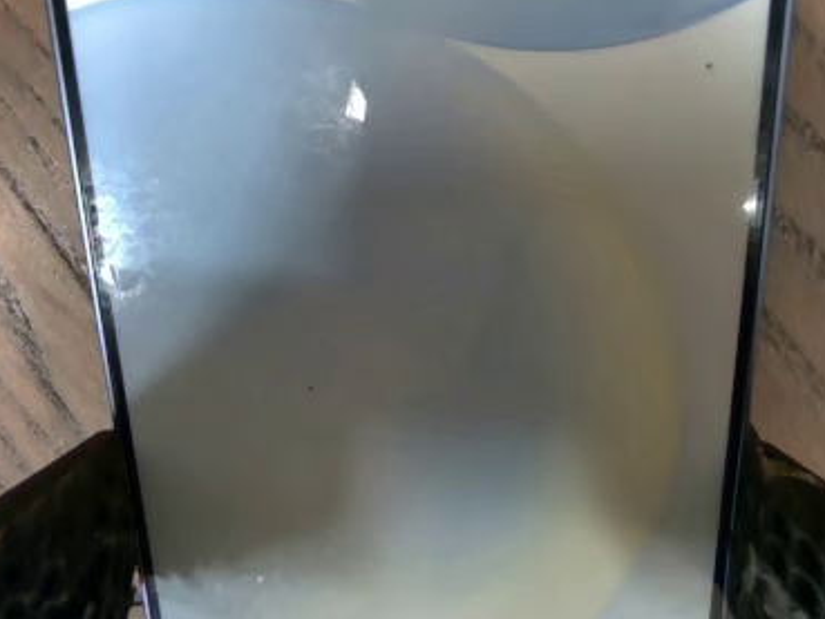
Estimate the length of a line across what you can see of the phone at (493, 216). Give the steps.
Actual size ~ 7.6 cm
Opposite edges: (83, 216), (767, 216)
Size in the image = 767 - 83 = 684 px
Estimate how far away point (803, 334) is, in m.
0.09
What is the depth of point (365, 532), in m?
0.09
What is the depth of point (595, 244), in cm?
8.0
